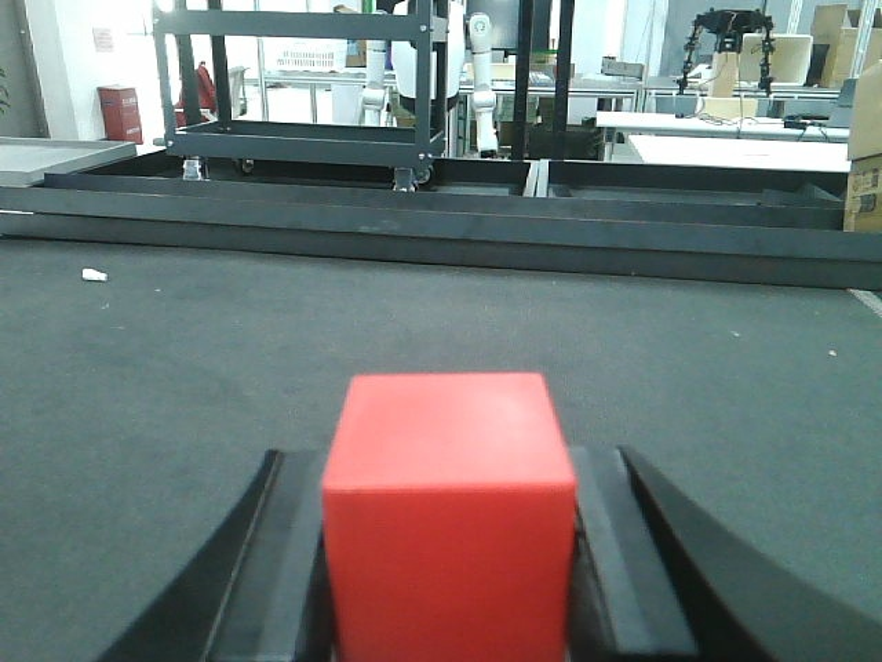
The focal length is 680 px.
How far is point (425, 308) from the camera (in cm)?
83.6
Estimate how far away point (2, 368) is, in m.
0.676
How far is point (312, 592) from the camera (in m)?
0.105
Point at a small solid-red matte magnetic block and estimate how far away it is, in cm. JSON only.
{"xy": [448, 517], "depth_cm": 9.8}
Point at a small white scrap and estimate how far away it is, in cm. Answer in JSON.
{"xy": [94, 276], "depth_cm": 91.1}
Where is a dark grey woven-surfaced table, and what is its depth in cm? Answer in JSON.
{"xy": [715, 357], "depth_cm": 72.0}
